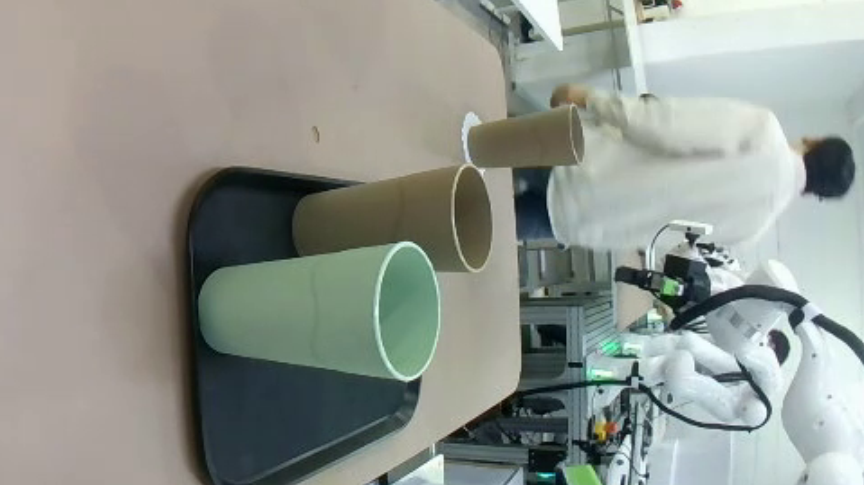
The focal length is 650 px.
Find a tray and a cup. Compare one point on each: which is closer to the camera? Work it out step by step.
Tray: at (275, 422), depth ≈ 53.0 cm
Cup: at (354, 312), depth ≈ 37.8 cm
Depths: 37.8 < 53.0
Closer to the camera: cup
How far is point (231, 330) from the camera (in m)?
0.444
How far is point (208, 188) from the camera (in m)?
0.470
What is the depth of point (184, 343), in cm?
45.6
